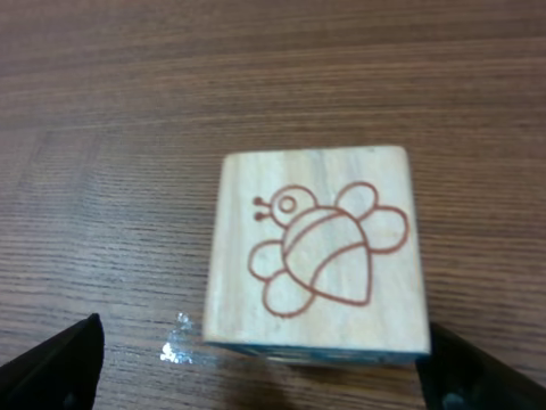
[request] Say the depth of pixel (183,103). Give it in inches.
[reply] That's 7.6 inches.
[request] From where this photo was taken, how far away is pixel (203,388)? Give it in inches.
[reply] 5.1 inches.
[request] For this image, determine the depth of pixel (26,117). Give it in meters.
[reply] 0.206 meters from the camera.
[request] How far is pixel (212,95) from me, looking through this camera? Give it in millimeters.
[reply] Close to 191 millimeters.
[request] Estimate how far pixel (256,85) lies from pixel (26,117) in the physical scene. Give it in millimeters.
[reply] Straight line: 135 millimeters.
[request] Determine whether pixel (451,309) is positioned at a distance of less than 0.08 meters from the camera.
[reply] no
